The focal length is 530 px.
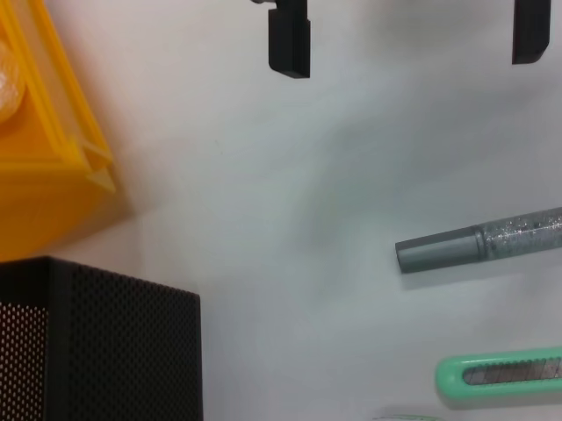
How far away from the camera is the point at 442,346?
0.217 metres

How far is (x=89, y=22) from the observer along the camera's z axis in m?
0.297

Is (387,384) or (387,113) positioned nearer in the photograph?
(387,384)

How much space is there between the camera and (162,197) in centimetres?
26.2

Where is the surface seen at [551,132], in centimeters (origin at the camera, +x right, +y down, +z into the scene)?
(11.6, -3.4, 22.7)

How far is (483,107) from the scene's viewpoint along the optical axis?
23.6 centimetres

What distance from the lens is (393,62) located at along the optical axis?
0.251m

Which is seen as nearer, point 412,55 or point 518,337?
point 518,337

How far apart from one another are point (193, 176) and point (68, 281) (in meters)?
0.123

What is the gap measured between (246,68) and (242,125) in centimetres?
3.0

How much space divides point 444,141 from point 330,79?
0.201 ft

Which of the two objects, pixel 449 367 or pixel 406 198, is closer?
pixel 449 367

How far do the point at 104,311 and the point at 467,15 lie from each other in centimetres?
20.4

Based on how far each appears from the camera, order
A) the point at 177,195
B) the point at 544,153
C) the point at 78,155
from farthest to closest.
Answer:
the point at 177,195 → the point at 544,153 → the point at 78,155

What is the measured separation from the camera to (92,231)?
26.6cm

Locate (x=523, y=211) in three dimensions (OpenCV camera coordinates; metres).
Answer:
(0.102, 0.000, 0.222)

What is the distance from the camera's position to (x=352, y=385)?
0.726 feet

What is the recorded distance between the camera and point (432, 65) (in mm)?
246

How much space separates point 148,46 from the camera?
28.5 centimetres

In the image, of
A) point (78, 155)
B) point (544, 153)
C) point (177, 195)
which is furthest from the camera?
point (177, 195)

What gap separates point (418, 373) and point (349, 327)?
3.2 cm

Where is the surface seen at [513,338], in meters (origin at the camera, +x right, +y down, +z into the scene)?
(0.093, 0.050, 0.212)
